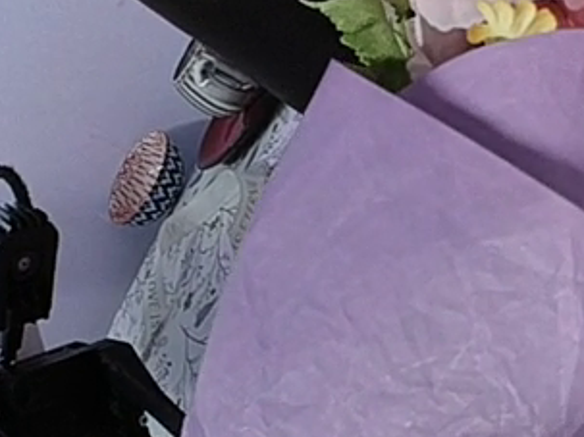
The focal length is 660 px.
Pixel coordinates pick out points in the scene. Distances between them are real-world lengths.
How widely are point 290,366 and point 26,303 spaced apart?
0.202 m

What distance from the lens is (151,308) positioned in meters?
0.622

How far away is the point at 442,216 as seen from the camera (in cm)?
10.5

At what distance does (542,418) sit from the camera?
0.286 ft

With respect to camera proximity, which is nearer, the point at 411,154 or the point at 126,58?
the point at 411,154

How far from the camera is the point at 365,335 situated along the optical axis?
114mm

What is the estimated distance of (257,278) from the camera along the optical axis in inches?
5.71

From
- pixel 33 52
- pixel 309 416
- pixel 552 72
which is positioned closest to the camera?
pixel 552 72

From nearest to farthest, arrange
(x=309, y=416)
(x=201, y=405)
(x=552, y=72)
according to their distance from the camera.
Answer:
(x=552, y=72)
(x=309, y=416)
(x=201, y=405)

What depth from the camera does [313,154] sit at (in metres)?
0.138

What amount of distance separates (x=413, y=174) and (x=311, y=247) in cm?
2.9

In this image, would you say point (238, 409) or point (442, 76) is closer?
point (442, 76)

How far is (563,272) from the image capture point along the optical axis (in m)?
0.087

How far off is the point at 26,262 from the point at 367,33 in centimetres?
17.6

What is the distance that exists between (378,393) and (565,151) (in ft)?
0.171

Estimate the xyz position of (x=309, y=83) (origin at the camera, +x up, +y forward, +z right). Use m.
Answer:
(0.081, 0.390, 0.009)

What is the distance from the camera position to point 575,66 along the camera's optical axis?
0.100 m

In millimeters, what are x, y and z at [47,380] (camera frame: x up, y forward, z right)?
(-74, 299, -121)

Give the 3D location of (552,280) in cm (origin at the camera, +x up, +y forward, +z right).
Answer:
(-0.8, 8.8, 3.7)

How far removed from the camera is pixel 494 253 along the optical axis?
0.316ft

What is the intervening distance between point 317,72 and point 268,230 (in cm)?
25.2

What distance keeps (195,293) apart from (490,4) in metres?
0.426

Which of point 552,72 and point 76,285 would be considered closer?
point 552,72
